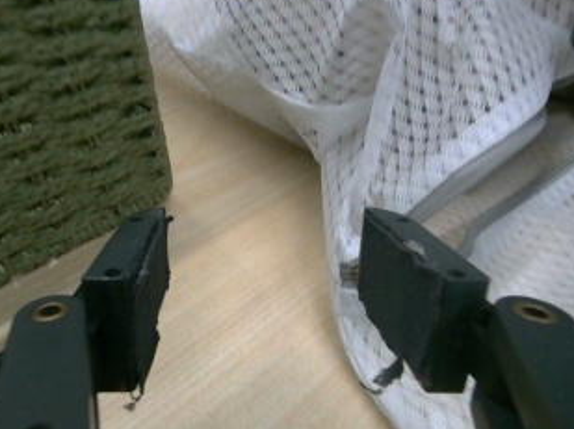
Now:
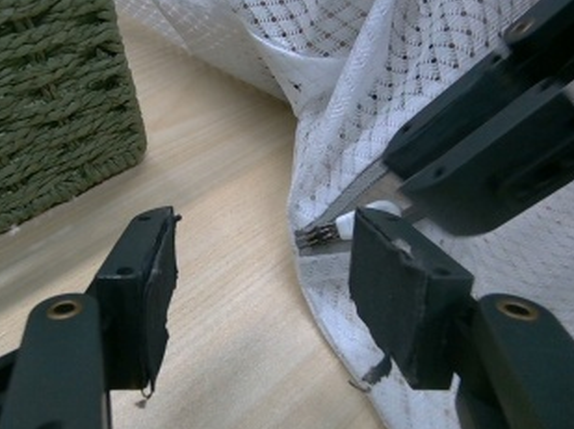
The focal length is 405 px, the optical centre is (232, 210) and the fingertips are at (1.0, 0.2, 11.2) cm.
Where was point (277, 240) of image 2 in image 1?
[293, 274]
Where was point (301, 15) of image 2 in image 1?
[315, 73]
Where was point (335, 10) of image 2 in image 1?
[343, 66]
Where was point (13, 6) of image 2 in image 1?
[71, 74]
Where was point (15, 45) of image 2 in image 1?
[70, 105]
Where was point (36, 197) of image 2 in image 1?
[74, 233]
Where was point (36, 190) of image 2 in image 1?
[75, 227]
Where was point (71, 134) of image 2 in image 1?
[109, 178]
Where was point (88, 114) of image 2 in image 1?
[124, 159]
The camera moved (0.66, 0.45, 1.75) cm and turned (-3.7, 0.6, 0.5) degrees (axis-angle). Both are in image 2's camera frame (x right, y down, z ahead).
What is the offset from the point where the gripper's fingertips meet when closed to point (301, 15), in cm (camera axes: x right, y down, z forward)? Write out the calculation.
Match in image 1: (315, 73)
Lens distortion: small
Corrected for the turn = (315, 73) rotated by (3.7, -0.6, -0.5) degrees = (311, 43)
Shift in y = 43 - 15 = 28 px
Pixels from centre = 43 - 210 = -167 px
Depth = (focal length * move down - pixels from centre * move ahead) / shift = (405 * 0.45 - (-167) * 1.75) / 28 = (182.25 - (-292.25)) / 28 = 474.5 / 28 = 16.9 cm
Right of the camera = (x - centre x) * depth / focal length = (301 - 232) * 16.9 / 405 = 2.9 cm
Down from the camera = (y - centre y) * depth / focal length = (15 - 210) * 16.9 / 405 = -8.1 cm
Offset = (right, down, depth) - fingertips = (2.9, -8.1, 16.9) - (1.0, 0.2, 11.2) = (1.9, -8.3, 5.7) cm
If I closed now, would that point be between the fingertips? no
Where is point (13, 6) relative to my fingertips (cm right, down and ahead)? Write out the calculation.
Match in image 1: (71, 74)
Lens distortion: small
Corrected for the turn = (71, 74) rotated by (3.7, -0.6, -0.5) degrees = (61, 45)
Shift in x = 61 - 13 = 48 px
Pixels from centre = 61 - 232 = -171 px
Depth = (focal length * move right - pixels from centre * move ahead) / shift = (405 * 0.66 - (-171) * 1.75) / 48 = (267.3 - (-299.25)) / 48 = 566.55 / 48 = 11.8 cm
Right of the camera = (x - centre x) * depth / focal length = (13 - 232) * 11.8 / 405 = -6.4 cm
Down from the camera = (y - centre y) * depth / focal length = (6 - 210) * 11.8 / 405 = -5.9 cm
Offset = (right, down, depth) - fingertips = (-6.4, -5.9, 11.8) - (1.0, 0.2, 11.2) = (-7.4, -6.1, 0.6) cm
If I closed now, would that point be between the fingertips? no
